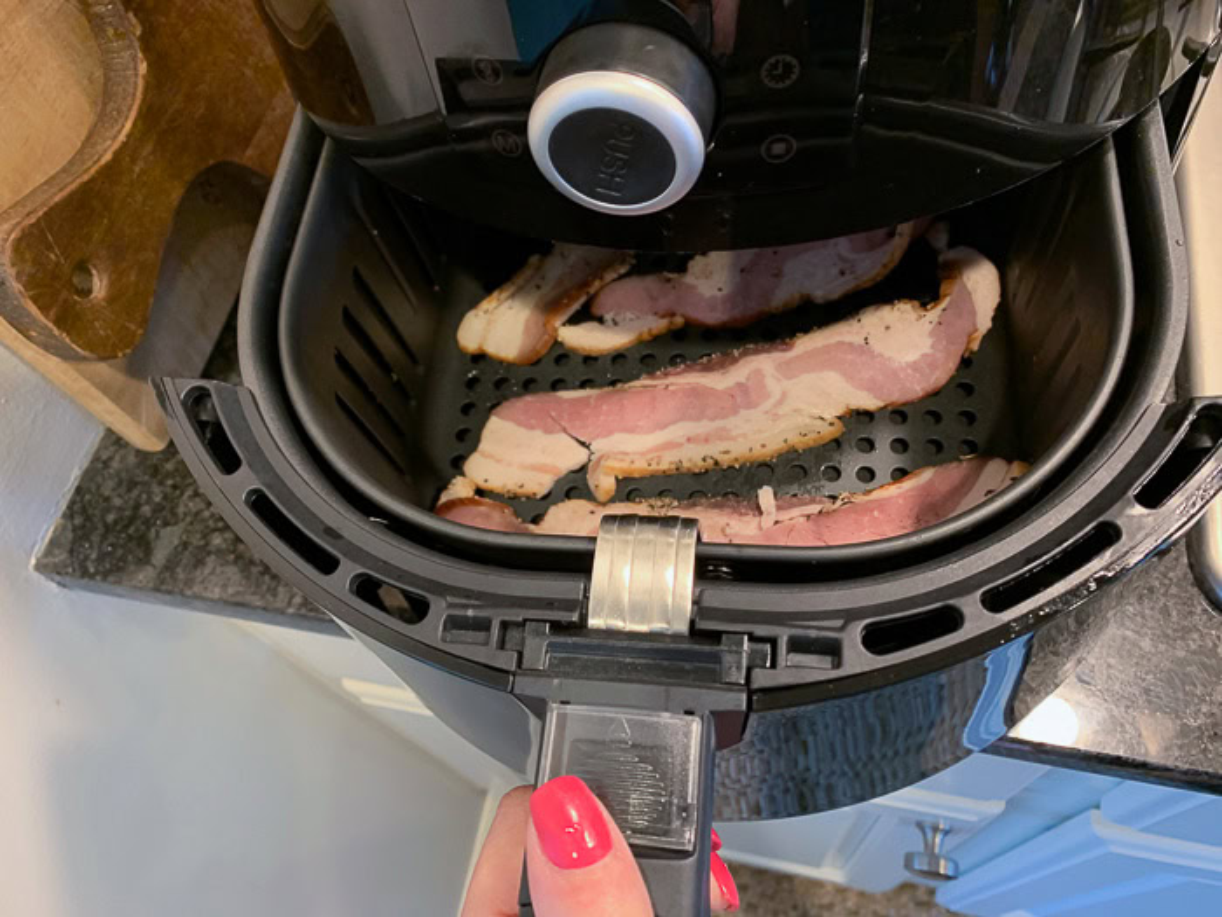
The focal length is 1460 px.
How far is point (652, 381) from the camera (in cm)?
39.4
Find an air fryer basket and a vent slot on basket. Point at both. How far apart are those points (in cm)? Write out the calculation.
Air fryer basket: at (446, 395), depth ≈ 39.8 cm
Vent slot on basket: at (1051, 570), depth ≈ 28.1 cm
Difference across the image ≈ 13.6 cm
Depth difference = 39.8 - 28.1 = 11.7 cm
Straight-line distance = √(difference across the image² + depth difference²) = √(13.6² + 11.7²) = 17.9 cm
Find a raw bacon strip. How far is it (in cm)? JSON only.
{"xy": [772, 510], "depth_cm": 36.3}
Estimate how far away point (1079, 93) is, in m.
0.30
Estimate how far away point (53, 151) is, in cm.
37.9
